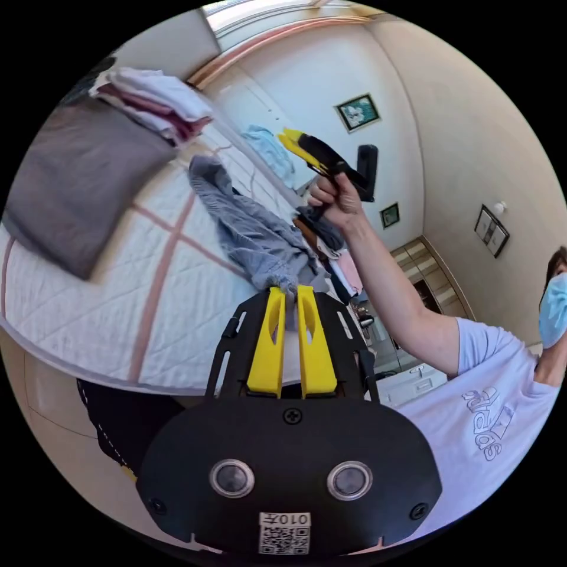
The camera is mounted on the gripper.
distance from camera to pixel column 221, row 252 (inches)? around 10.0 inches
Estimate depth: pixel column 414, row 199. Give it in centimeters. around 269.6 centimeters
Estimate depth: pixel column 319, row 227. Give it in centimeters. around 90.9 centimeters
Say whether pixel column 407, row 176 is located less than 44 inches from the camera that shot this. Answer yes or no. no
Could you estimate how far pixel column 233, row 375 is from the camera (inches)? around 2.5 inches
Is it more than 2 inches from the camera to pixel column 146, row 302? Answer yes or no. yes
